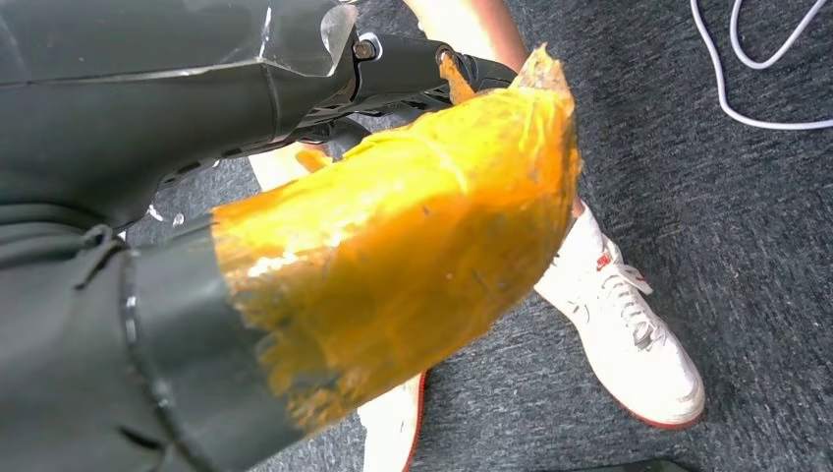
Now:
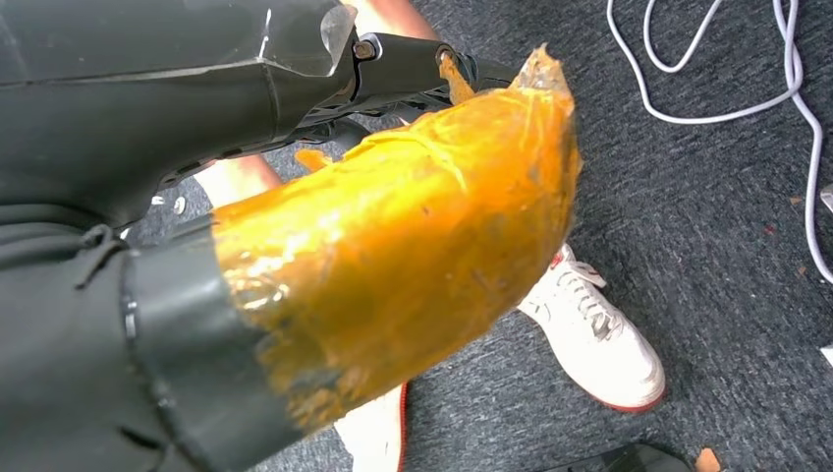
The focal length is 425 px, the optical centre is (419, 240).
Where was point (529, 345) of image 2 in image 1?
[559, 343]
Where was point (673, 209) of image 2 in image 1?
[736, 220]
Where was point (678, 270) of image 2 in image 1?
[732, 286]
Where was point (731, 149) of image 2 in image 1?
[814, 162]
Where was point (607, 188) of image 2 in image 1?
[664, 189]
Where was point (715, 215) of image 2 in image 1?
[784, 232]
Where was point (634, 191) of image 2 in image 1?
[694, 195]
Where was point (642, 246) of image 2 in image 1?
[696, 255]
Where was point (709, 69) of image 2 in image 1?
[803, 69]
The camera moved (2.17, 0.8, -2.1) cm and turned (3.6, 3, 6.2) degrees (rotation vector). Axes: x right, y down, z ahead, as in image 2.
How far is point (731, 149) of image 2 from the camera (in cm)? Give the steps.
Match in image 1: (814, 162)
Lens distortion: small
Without the rotation = (814, 162) rotated by (-3.6, -3, -6.2) degrees = (762, 154)
Disparity in x = 762 - 731 = 31 px
Pixels from centre = 762 - 419 = 343 px
Depth = (focal length · move right - pixels from centre · move ahead) / disparity = (425 · 2.17 - 343 · (-2.1)) / 31 = (922.25 - (-720.3)) / 31 = 1642.55 / 31 = 53.0 cm
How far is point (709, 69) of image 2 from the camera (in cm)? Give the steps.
Match in image 1: (803, 69)
Lens distortion: small
Without the rotation = (803, 69) rotated by (-3.6, -3, -6.2) degrees = (738, 69)
Disparity in x = 738 - 709 = 29 px
Pixels from centre = 738 - 419 = 319 px
Depth = (focal length · move right - pixels from centre · move ahead) / disparity = (425 · 2.17 - 319 · (-2.1)) / 29 = (922.25 - (-669.9)) / 29 = 1592.15 / 29 = 54.9 cm
